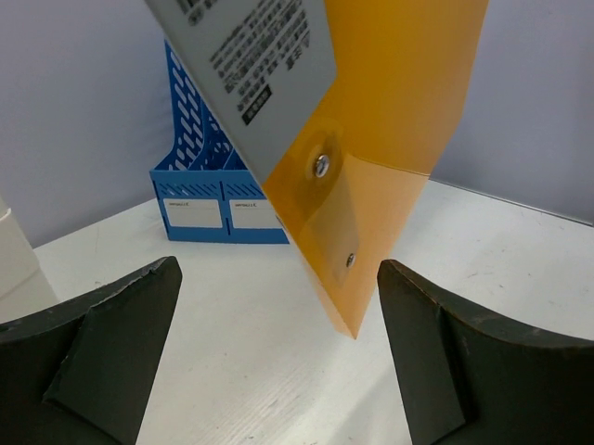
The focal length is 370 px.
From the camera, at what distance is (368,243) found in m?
0.220

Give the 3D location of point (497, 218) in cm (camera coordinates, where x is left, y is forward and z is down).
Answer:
(-34.8, 60.6, -1.3)

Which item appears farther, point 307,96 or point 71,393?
point 307,96

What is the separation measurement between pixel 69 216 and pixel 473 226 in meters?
0.691

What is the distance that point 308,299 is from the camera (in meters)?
0.473

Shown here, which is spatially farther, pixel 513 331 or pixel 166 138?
pixel 166 138

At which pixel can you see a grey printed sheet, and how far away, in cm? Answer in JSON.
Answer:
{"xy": [251, 65], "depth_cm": 8.1}

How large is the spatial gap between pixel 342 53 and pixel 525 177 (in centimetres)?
70.8

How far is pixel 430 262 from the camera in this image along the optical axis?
0.521 meters

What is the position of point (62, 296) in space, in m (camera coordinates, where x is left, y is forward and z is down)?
(0.316, 0.501, 0.097)

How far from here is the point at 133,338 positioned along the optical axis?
0.109 m

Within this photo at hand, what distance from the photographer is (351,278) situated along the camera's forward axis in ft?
0.709

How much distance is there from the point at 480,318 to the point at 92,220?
0.717 m

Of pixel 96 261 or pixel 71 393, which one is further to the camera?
pixel 96 261

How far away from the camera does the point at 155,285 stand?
126 mm

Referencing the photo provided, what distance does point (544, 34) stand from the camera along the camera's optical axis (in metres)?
0.576

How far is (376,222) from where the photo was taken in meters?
0.221

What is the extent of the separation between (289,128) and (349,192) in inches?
2.65
